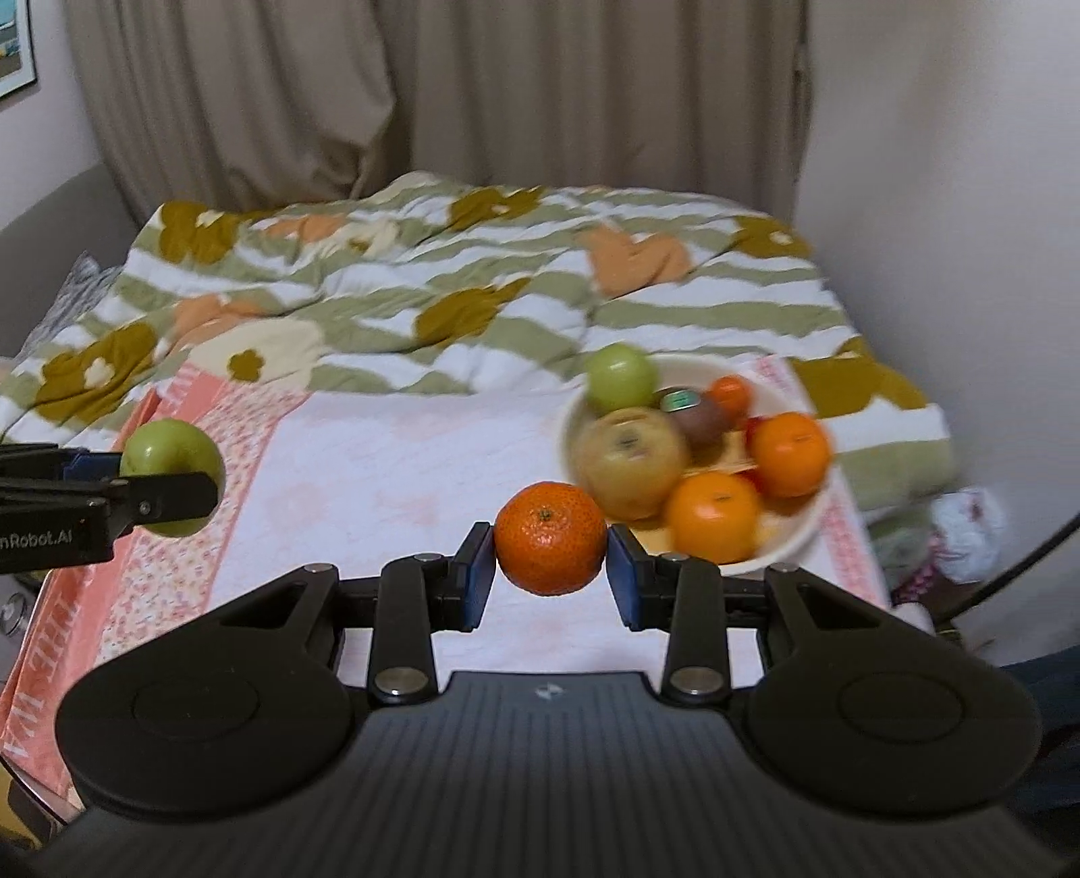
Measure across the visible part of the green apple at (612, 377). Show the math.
Physical size ~ 5.1 cm
Edges: (587, 382), (657, 370)
Size in pixels = sqrt((657 - 587)**2 + (382 - 370)**2) = 71 px
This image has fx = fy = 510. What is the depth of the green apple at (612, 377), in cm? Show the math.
Distance = focal length * physical size / size in pixels = 510 * 5.1 / 71 = 36.6 cm
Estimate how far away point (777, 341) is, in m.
0.756
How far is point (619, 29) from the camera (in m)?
1.008
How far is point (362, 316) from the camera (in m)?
0.835
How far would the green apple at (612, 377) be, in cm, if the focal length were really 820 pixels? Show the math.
Distance = focal length * physical size / size in pixels = 820 * 5.1 / 71 = 58.9 cm
